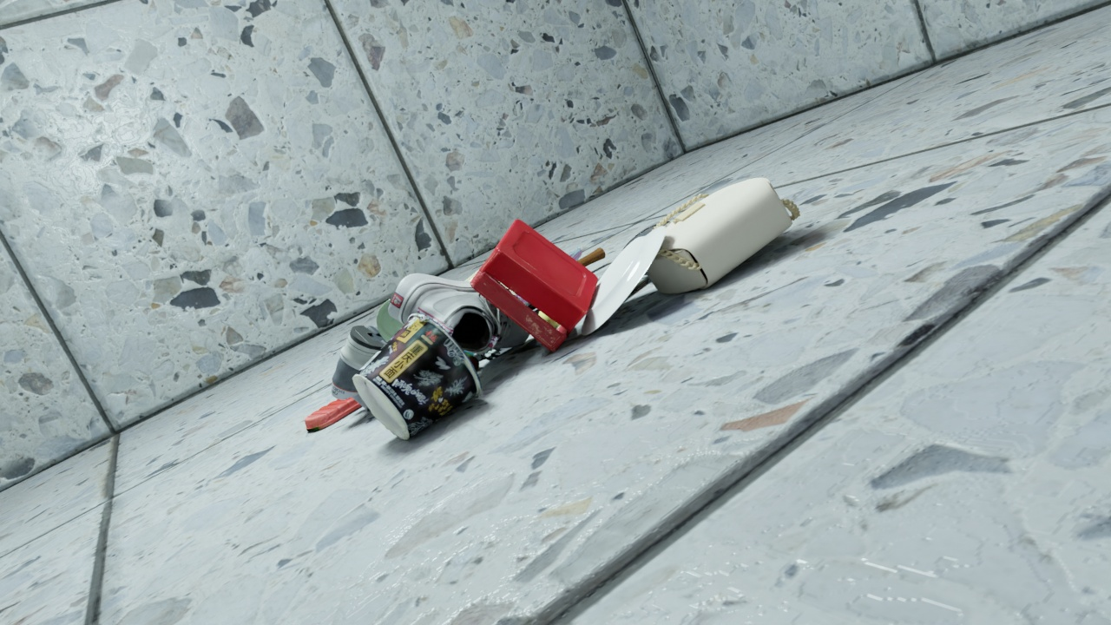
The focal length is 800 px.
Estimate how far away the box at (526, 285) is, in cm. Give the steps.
Edge pixels: (491, 251), (581, 320)
True size: about 16.0 cm
Size in pixels = sqrt((581 - 491)^2 + (320 - 251)^2) = 113 px
Depth = focal length * true size / size in pixels = 800 * 16.0 / 113 = 113.3 cm
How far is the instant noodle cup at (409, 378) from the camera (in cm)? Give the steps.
Edge pixels: (374, 417), (458, 344)
True size: about 14.0 cm
Size in pixels = sqrt((458 - 374)^2 + (417 - 344)^2) = 111 px
Depth = focal length * true size / size in pixels = 800 * 14.0 / 111 = 100.9 cm
